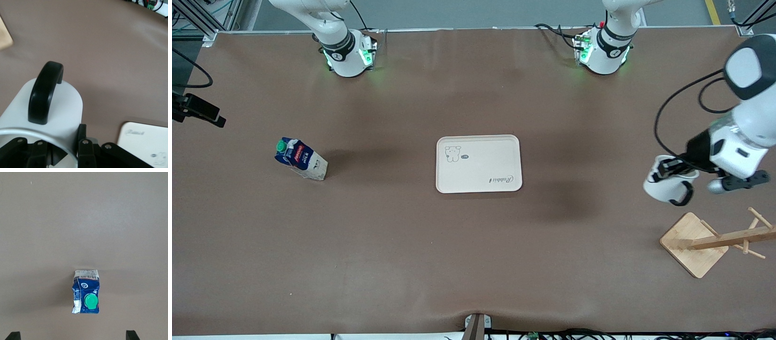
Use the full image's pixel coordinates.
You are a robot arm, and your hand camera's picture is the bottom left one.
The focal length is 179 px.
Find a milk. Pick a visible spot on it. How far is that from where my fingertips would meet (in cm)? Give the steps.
Where the fingertips would meet: at (73, 333), depth: about 16.4 cm
Milk: at (86, 297), depth: about 41.5 cm
Forward = object depth - fingertip depth = 41.5 - 16.4 = 25.1 cm
Right of the fingertips: about 1.4 cm
Down from the fingertips: about 0.7 cm
Distance = sqrt(forward^2 + right^2 + down^2) = sqrt(25.1^2 + 1.4^2 + 0.7^2) = 25.1 cm
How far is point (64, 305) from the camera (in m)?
0.63
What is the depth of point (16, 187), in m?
0.56
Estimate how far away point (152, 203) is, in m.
0.57
